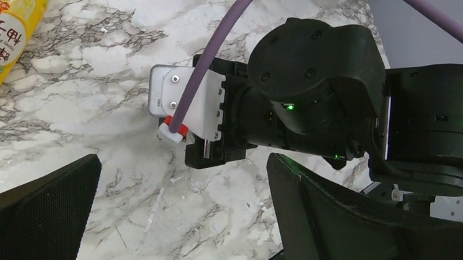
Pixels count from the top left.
Question: In which lateral direction, left or right, does the yellow bottle @ (3,5) sit relative to the gripper?
Options: left | right
Answer: left

Question: Along the direction of approach, how far does the yellow bottle @ (3,5) lie ahead of the tips?
Options: 0.187 m | 0.091 m | 0.045 m
Answer: 0.187 m

